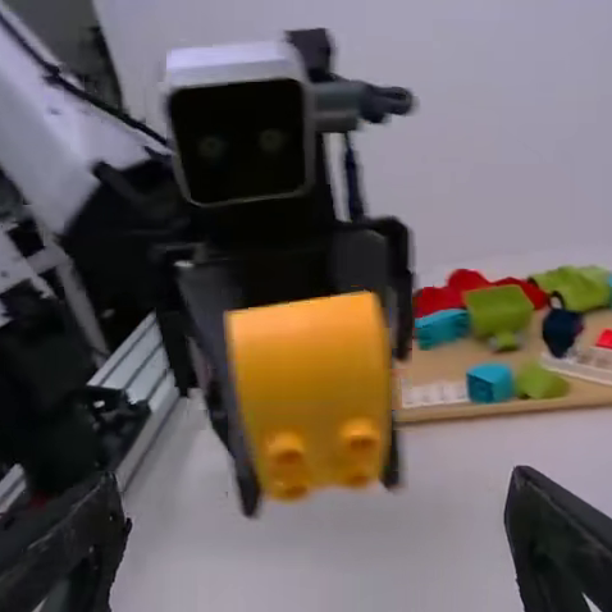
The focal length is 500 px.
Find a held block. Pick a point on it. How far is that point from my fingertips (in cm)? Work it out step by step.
Where the fingertips would meet: at (315, 497), depth ≈ 9.5 cm
Held block: at (314, 389), depth ≈ 10.2 cm
Forward = object depth - fingertip depth = 10.2 - 9.5 = 0.7 cm
Right of the fingertips ≈ 0.0 cm
Down from the fingertips ≈ -1.9 cm
Straight-line distance = √(forward² + right² + down²) = √(0.7² + 0.0² + (-1.9)²) = 2.0 cm
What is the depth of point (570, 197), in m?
0.752
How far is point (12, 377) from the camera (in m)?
0.344
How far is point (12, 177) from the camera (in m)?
0.272
